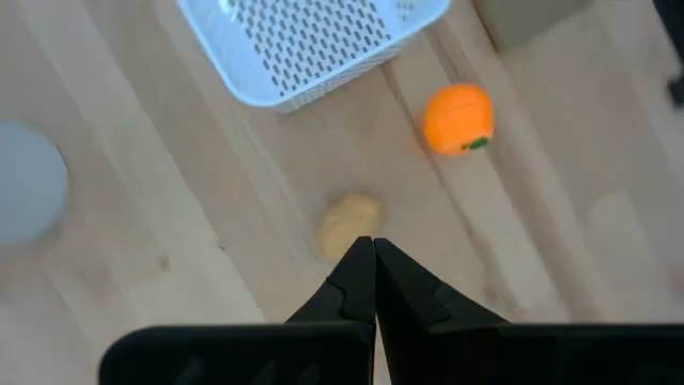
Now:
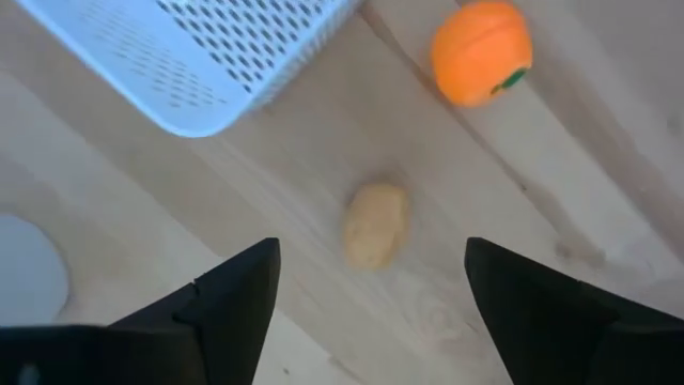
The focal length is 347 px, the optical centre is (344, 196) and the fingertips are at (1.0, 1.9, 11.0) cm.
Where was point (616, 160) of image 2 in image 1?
[538, 229]
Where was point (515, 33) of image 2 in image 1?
[485, 111]
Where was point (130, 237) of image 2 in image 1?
[136, 183]
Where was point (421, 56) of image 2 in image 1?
[417, 111]
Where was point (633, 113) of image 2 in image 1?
[555, 196]
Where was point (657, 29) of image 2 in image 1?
[578, 142]
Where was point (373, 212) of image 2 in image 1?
[350, 214]
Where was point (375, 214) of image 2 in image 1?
[351, 216]
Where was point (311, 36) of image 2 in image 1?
[343, 71]
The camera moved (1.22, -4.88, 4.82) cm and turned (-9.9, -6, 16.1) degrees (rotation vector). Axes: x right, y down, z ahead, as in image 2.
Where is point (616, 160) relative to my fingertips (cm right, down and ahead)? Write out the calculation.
Same point in image 1: (538, 229)
Lens distortion: small
Without the rotation = (538, 229) rotated by (9.9, 6, -16.1) degrees = (584, 105)
Shift in y = 105 - 160 = -55 px
Pixels from centre = 105 - 196 = -91 px
Depth = (focal length * move down - pixels from centre * move ahead) / shift = (347 * (-4.88) - (-91) * 4.82) / (-55) = (-1693.36 - (-438.62)) / (-55) = -1254.74 / (-55) = 22.8 cm
Right of the camera ~ 18.1 cm
Down from the camera ~ -2.3 cm
From the fingertips = (right, down, depth) - fingertips = (18.1, -2.3, 22.8) - (1.0, 1.9, 11.0) = (17.1, -4.2, 11.8) cm
Between the fingers? no
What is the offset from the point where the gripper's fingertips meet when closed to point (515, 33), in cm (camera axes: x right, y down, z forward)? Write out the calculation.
Same point in image 1: (485, 111)
Lens distortion: small
Without the rotation = (485, 111) rotated by (9.9, 6, -16.1) degrees = (499, -8)
Shift in y = -8 - 33 = -41 px
Pixels from centre = -8 - 196 = -204 px
Depth = (focal length * move down - pixels from centre * move ahead) / shift = (347 * (-4.88) - (-204) * 4.82) / (-41) = (-1693.36 - (-983.28)) / (-41) = -710.08 / (-41) = 17.3 cm
Right of the camera = (x - centre x) * depth / focal length = (515 - 344) * 17.3 / 347 = 8.5 cm
Down from the camera = (y - centre y) * depth / focal length = (33 - 196) * 17.3 / 347 = -8.1 cm
From the fingertips = (right, down, depth) - fingertips = (8.5, -8.1, 17.3) - (1.0, 1.9, 11.0) = (7.5, -10.0, 6.3) cm
Between the fingers? no
